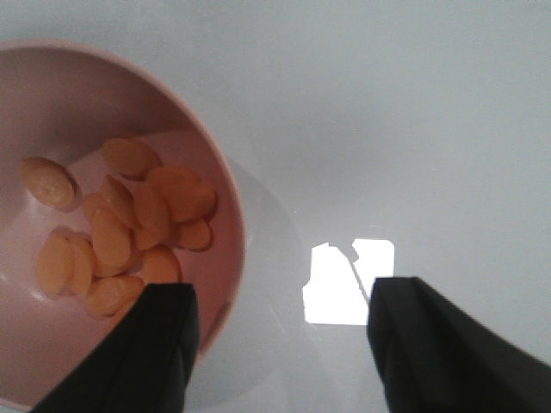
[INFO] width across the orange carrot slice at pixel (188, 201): 2 centimetres
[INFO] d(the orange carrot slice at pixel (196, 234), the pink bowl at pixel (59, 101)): 8 centimetres
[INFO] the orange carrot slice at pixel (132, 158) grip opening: 2 centimetres
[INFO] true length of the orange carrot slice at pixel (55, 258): 3 centimetres
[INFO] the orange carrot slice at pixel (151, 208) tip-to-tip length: 3 centimetres
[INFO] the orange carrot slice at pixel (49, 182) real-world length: 3 centimetres
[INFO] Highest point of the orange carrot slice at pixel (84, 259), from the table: 2 centimetres
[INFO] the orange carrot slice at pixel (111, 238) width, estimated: 2 centimetres
